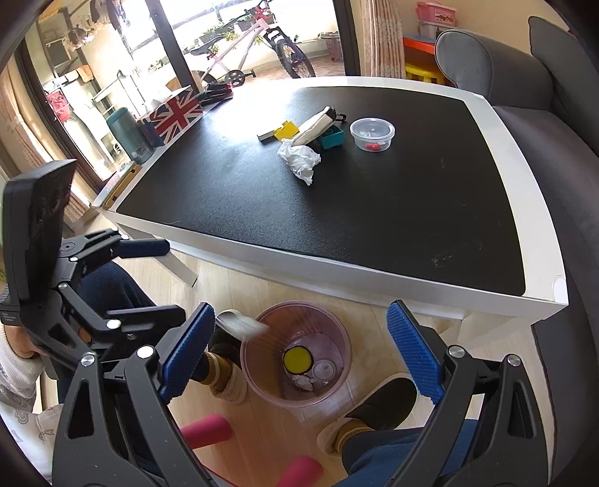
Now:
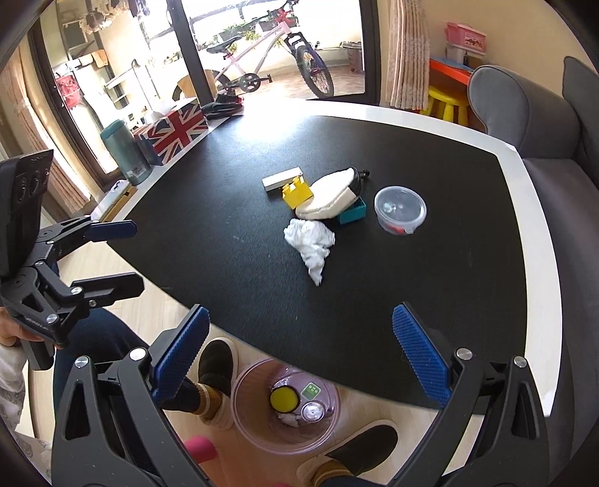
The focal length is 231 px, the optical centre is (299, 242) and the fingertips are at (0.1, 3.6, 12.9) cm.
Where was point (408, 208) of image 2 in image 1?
[379, 130]
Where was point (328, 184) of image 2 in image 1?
[310, 120]
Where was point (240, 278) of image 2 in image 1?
[243, 197]
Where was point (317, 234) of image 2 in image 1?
[305, 151]
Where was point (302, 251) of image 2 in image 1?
[293, 163]
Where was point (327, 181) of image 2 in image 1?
[309, 120]
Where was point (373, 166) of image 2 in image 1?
[350, 112]
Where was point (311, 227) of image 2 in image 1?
[299, 148]
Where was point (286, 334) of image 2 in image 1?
[286, 228]
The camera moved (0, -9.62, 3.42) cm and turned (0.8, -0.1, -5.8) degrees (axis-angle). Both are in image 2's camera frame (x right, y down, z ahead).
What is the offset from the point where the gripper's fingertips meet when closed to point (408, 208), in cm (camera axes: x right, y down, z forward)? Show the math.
Same point in image 1: (379, 130)
Lens distortion: too large to triangulate
Depth ≈ 23.2 cm
Right of the camera ≈ 12.0 cm
Down from the camera ≈ -3.7 cm
From the fingertips = (right, down, depth) - fingertips = (12.0, -3.7, 23.2) - (0.1, 3.6, 12.9) = (11.9, -7.3, 10.3) cm
Between the fingers? no
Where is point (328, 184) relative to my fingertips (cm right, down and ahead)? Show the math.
Same point in image 1: (310, 120)
Lens distortion: too large to triangulate
Depth ≈ 25.3 cm
Right of the camera ≈ 3.2 cm
Down from the camera ≈ -6.6 cm
From the fingertips = (right, down, depth) - fingertips = (3.2, -6.6, 25.3) - (0.1, 3.6, 12.9) = (3.1, -10.2, 12.4) cm
Between the fingers? no
